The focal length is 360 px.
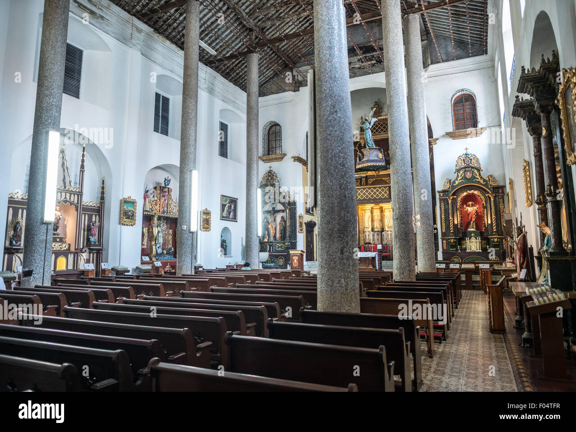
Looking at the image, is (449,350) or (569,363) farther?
(449,350)

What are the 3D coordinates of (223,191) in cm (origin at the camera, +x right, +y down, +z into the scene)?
(-304, -115, 1712)

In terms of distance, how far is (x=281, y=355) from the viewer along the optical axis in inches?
103

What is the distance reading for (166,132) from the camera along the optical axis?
49.3ft

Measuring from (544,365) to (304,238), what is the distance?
46.4 feet

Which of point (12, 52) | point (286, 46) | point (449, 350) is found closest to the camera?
point (449, 350)

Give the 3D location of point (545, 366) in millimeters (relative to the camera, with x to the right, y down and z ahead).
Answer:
(2564, 1504, 3602)

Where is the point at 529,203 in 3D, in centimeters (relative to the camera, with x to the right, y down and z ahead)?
(595, -31, 889)

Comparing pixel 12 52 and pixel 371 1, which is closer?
pixel 12 52

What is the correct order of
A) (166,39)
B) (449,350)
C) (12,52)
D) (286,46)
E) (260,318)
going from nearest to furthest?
(260,318)
(449,350)
(12,52)
(166,39)
(286,46)

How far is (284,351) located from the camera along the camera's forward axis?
8.57 ft

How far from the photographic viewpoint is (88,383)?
2.15 meters

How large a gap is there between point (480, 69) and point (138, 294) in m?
16.1

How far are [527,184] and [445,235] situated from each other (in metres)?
6.68

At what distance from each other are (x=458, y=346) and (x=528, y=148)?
6073mm

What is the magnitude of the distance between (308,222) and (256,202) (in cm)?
385

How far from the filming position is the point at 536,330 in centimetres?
443

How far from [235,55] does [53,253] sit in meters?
10.6

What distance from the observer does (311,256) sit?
694 inches

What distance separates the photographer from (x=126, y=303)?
4.70m

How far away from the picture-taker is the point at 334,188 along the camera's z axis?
426 cm

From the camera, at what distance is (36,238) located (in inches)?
298
